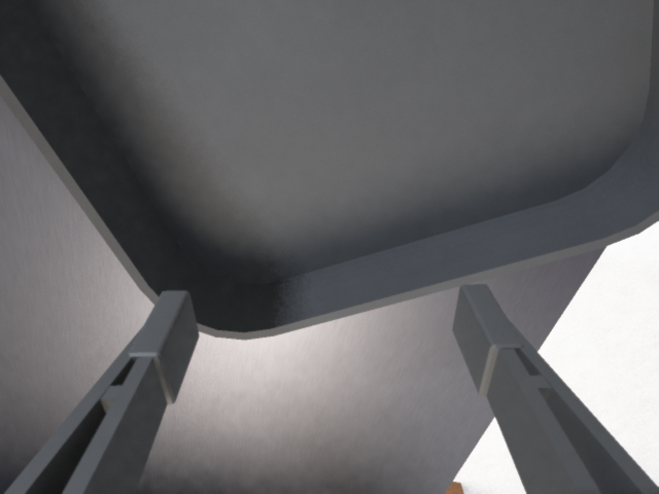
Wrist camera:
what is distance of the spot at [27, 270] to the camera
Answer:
about 264 millimetres
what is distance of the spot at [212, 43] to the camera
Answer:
about 195 millimetres
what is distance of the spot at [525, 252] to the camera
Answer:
about 209 millimetres
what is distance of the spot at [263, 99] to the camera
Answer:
about 208 millimetres
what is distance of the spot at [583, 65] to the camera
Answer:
about 201 millimetres
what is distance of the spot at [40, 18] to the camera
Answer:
about 190 millimetres
